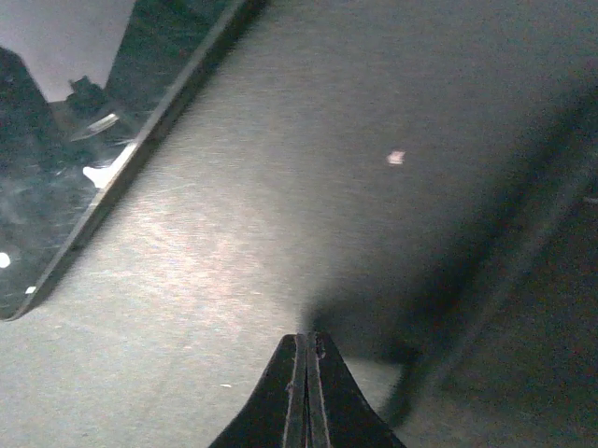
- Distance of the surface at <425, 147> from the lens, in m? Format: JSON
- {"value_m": 0.079}
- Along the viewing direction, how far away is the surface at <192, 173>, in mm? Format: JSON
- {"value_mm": 92}
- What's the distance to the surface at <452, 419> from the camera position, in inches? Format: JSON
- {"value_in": 3.9}
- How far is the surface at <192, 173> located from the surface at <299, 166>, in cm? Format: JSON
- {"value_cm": 2.7}
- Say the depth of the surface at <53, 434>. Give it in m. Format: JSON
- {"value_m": 0.136}
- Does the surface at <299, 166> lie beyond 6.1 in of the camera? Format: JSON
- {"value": false}
